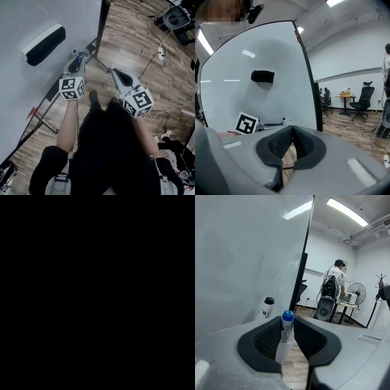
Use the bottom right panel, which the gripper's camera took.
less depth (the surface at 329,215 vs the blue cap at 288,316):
The blue cap at 288,316.
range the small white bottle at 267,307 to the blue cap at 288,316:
0.037 m.
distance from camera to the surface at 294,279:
0.271 m.
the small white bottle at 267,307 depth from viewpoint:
0.118 m.
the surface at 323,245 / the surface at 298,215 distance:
3.051 m.
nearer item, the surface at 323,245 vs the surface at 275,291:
The surface at 275,291.
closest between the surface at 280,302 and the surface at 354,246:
The surface at 280,302.
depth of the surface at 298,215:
0.141 m.
